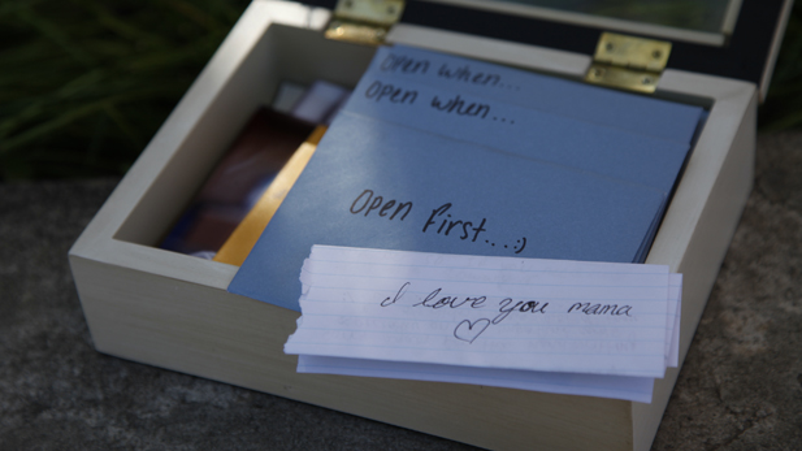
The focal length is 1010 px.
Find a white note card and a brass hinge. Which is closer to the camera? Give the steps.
White note card: at (488, 320), depth ≈ 32.1 cm
Brass hinge: at (628, 63), depth ≈ 40.4 cm
Comparison: 32.1 < 40.4
Closer: white note card
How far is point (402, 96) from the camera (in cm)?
39.6
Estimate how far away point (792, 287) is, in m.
0.40
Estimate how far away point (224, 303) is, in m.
0.35
